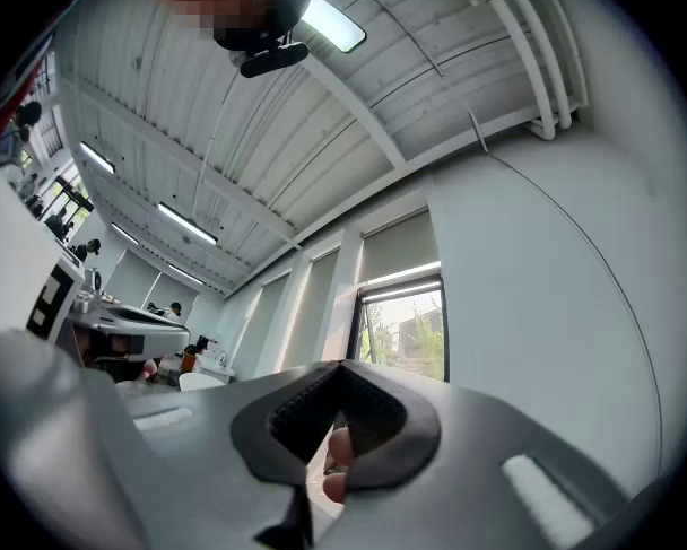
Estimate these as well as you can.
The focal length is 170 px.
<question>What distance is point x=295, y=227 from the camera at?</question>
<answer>234.5 cm</answer>
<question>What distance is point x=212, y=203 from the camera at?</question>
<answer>212.0 cm</answer>
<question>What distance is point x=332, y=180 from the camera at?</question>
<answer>164.3 cm</answer>
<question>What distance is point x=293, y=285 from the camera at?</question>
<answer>208.5 cm</answer>
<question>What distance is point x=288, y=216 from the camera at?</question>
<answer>217.9 cm</answer>
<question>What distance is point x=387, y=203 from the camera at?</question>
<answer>145.6 cm</answer>
